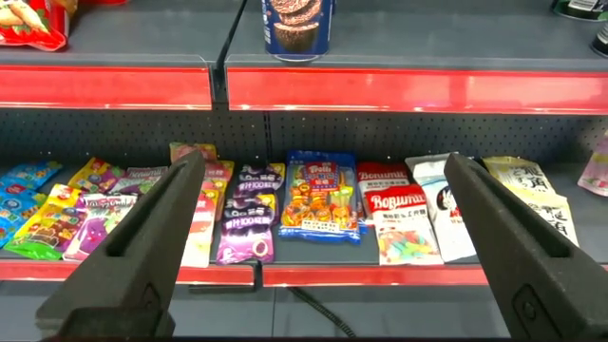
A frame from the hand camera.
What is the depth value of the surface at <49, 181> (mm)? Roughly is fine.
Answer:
740
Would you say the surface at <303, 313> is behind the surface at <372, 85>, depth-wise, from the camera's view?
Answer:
yes
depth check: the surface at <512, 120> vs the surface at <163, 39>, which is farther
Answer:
surface at <512, 120>
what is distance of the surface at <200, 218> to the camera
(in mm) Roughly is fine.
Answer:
637
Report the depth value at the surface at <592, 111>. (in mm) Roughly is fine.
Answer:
313
